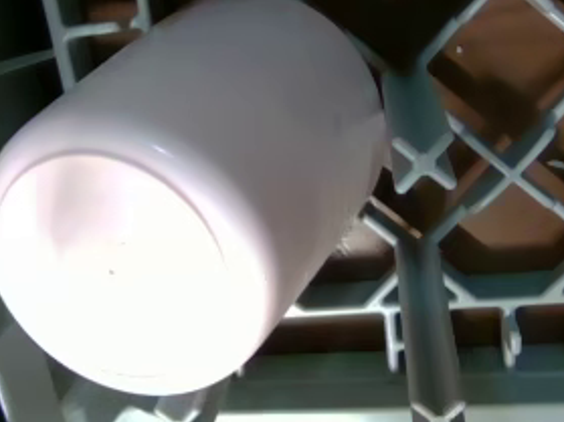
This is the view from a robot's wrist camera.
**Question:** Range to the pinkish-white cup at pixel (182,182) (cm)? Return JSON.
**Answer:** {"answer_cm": 10.0}

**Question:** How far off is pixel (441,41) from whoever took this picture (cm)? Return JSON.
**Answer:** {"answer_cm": 17.6}

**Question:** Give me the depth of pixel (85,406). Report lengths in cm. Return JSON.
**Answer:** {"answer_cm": 18.6}

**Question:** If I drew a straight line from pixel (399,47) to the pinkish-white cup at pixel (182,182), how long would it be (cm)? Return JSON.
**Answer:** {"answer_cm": 11.5}

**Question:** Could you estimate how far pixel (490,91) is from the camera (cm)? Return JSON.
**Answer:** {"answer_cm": 19.6}

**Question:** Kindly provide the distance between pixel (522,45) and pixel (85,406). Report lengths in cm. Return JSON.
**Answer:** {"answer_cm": 16.2}

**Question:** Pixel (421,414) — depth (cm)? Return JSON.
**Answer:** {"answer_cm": 13.0}

